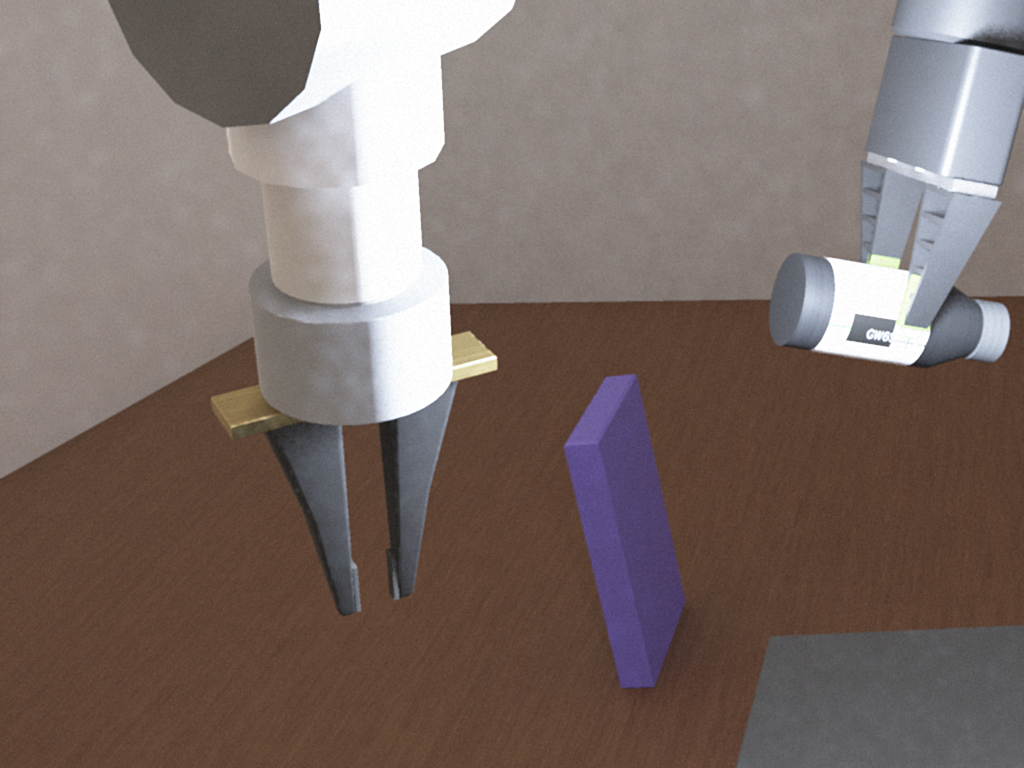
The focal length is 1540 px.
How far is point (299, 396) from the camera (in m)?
0.54
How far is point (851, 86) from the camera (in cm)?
340.6
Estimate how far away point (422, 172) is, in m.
4.21
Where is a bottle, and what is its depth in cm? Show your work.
Pixel: (870, 313)
Edges: (771, 296), (1008, 334)
Size in pixels = sqrt((1008 - 771)**2 + (334 - 296)**2) = 240 px
True size ~ 11.5 cm
Depth = focal length * true size / size in pixels = 1540 * 11.5 / 240 = 73.8 cm
